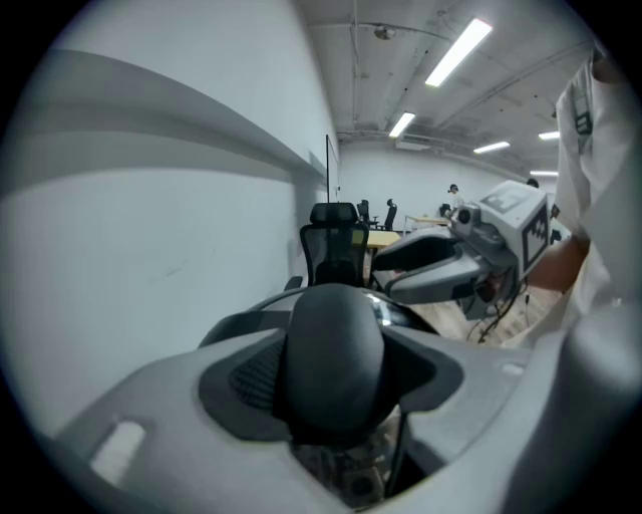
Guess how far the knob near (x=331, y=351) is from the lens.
0.08 m
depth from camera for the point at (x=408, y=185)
4.35 m
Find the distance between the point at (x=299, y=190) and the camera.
1.39 m
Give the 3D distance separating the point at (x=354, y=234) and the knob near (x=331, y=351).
1.08 m
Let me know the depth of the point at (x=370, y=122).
3.13 m
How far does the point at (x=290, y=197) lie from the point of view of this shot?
1.18 m
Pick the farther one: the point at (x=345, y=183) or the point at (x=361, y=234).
the point at (x=345, y=183)
